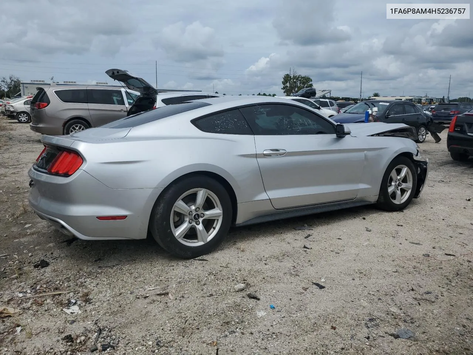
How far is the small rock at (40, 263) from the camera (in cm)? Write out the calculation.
Edge pixels: (33, 266), (49, 262)
Actual size ≈ 14.4 cm
Size in the image = √((49 − 33)² + (266 − 262)²) = 16 px
Focal length ≈ 390 px
Depth = focal length × actual size / size in the image = 390 × 14.4 / 16 = 351.0 cm
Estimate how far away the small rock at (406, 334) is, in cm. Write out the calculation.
Edge pixels: (395, 333), (414, 333)
Actual size ≈ 11.9 cm
Size in the image = 414 − 395 = 19 px
Depth = focal length × actual size / size in the image = 390 × 11.9 / 19 = 244.3 cm
